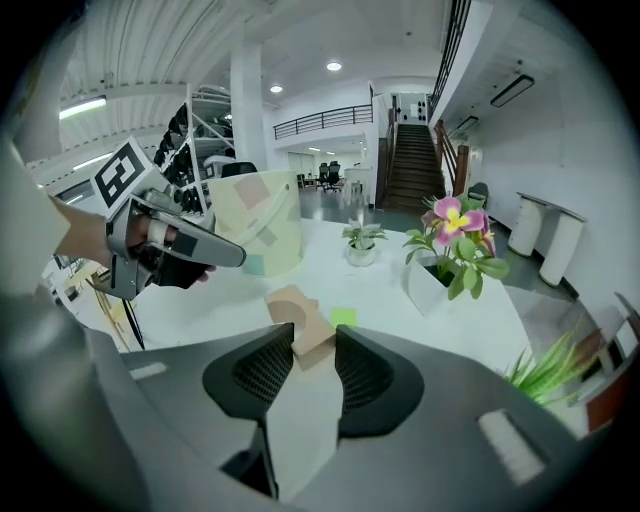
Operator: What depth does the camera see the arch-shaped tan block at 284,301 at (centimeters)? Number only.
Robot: 12.5
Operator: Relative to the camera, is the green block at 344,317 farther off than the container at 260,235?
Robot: no
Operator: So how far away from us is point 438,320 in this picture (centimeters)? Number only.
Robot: 16.9
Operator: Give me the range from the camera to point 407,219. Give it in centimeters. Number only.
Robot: 213.0
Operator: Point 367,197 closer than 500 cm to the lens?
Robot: yes
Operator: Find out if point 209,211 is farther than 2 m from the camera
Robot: no
